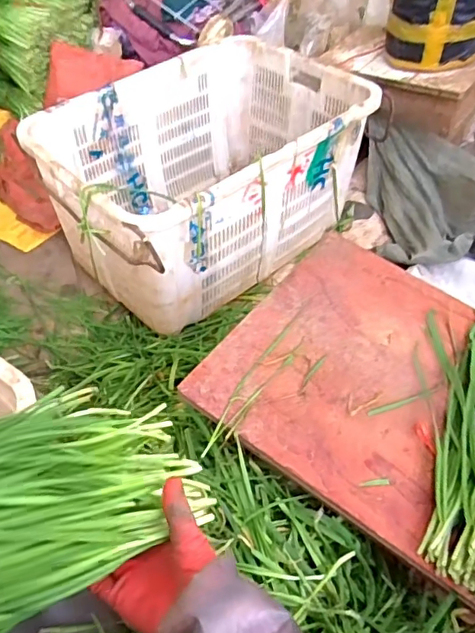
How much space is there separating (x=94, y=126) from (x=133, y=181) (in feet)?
0.59

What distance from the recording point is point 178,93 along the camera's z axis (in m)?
1.40

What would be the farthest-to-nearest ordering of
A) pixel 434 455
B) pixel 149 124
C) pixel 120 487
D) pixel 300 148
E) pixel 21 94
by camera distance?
pixel 21 94, pixel 149 124, pixel 300 148, pixel 434 455, pixel 120 487

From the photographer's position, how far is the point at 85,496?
1.197 feet

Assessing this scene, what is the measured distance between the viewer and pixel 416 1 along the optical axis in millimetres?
1372

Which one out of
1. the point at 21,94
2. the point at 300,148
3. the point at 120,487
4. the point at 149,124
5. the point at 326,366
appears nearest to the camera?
the point at 120,487

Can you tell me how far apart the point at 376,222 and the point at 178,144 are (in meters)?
0.57

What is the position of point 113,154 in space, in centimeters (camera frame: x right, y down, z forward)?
(-30.5, -39.3, 131.2)

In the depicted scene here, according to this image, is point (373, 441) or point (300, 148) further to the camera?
point (300, 148)

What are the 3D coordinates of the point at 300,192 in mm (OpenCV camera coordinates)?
(136, -269, 1188)

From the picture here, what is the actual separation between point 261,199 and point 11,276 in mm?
656

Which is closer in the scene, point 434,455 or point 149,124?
point 434,455

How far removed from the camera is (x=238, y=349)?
0.69 m

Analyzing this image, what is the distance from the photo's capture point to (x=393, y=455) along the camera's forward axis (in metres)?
0.62

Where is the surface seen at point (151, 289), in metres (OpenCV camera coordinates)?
(-0.166, -0.051, 1.012)

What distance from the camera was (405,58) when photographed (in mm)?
1468

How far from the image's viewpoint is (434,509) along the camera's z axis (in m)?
0.57

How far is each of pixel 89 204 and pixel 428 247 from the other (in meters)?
0.78

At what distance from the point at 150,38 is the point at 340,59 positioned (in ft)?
1.87

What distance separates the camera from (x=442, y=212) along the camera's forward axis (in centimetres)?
144.7

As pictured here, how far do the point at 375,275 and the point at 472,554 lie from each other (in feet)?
1.38

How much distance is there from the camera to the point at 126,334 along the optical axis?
1173mm

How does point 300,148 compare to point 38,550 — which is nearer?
point 38,550
